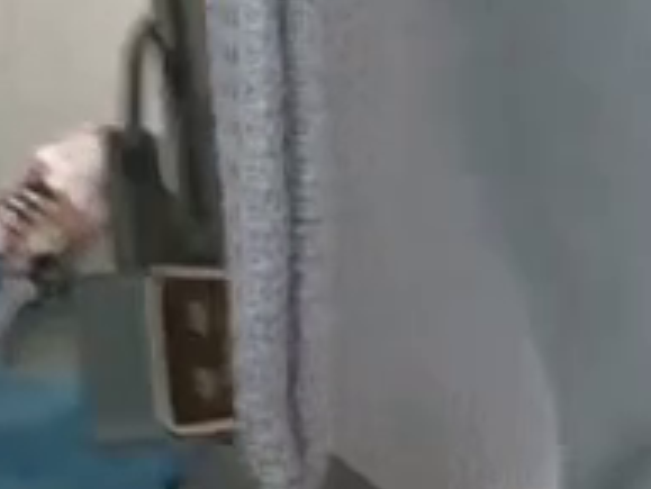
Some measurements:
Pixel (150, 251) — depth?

0.286 meters

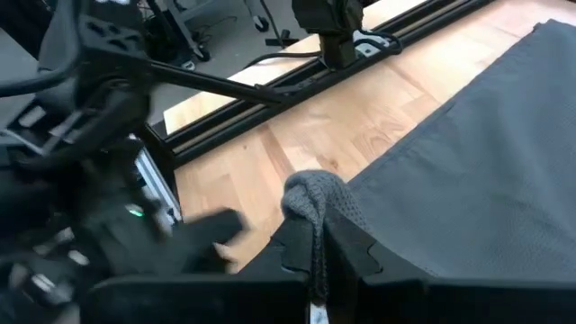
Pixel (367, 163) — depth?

0.409 meters

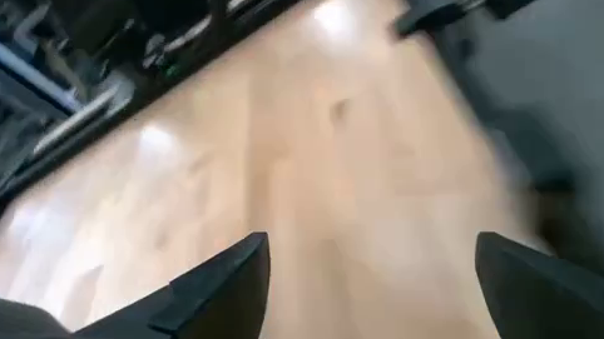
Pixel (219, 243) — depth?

0.337 meters

